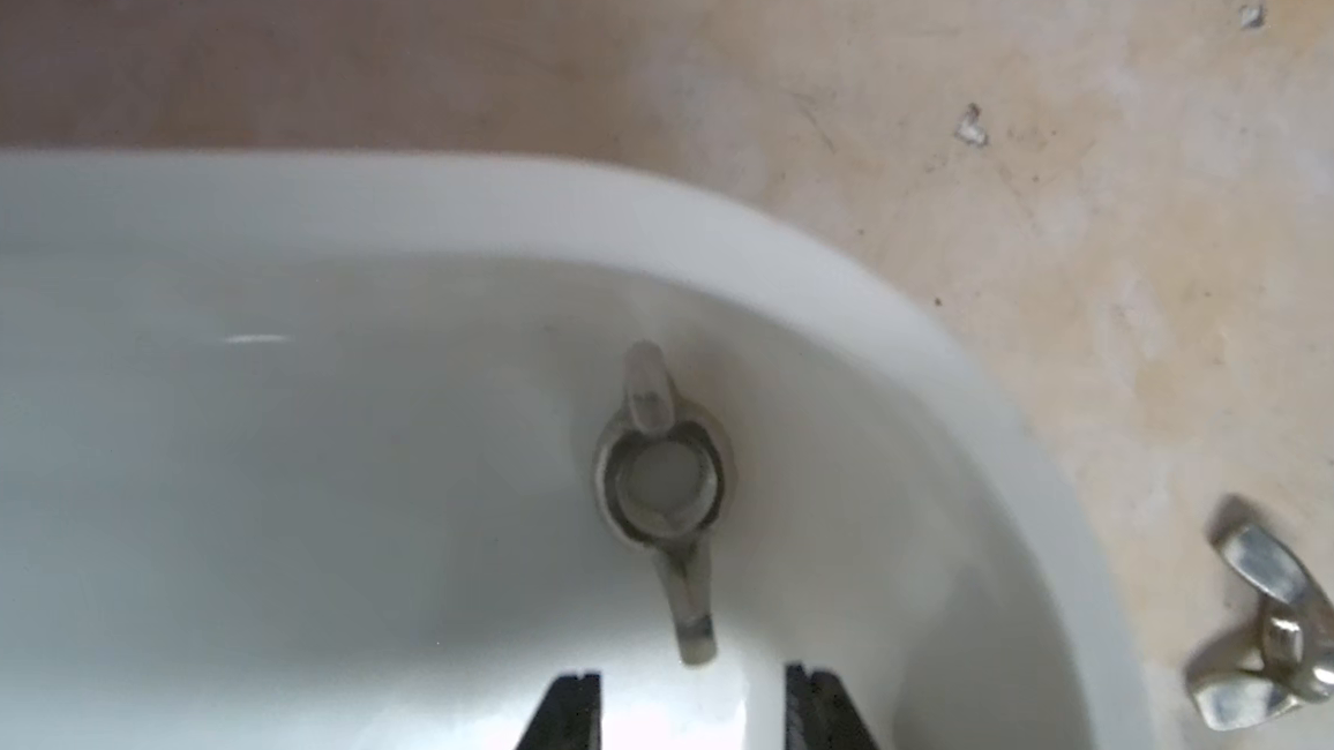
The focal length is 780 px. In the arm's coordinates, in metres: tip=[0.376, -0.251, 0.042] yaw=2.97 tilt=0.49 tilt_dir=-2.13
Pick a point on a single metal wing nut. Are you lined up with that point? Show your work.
Single metal wing nut: pixel (664, 490)
Going straight down, the gripper lands at: (687, 633)
Offset right in the picture ≈ -0.004 m
Offset up in the picture ≈ 0.021 m
Picture right, in the arm's axes = (cos(yaw), sin(yaw)) = (cos(2.97), sin(2.97)) = (-0.985, 0.171)
Picture up, in the arm's axes = (-sin(yaw), cos(yaw)) = (-0.171, -0.985)
Move = offset right * picture right + offset up * picture up = -0.004 * (-0.985, 0.171) + 0.021 * (-0.171, -0.985) = (0.000, -0.021) m
New position = tip + move = (0.376, -0.251) + (0.000, -0.021) = (0.376, -0.272) m
Length of the move = sqrt(0.000^2 + (-0.021)^2) = 0.021 m
Lined up (within 0.02 m)? 0.021 >= 0.02, so no
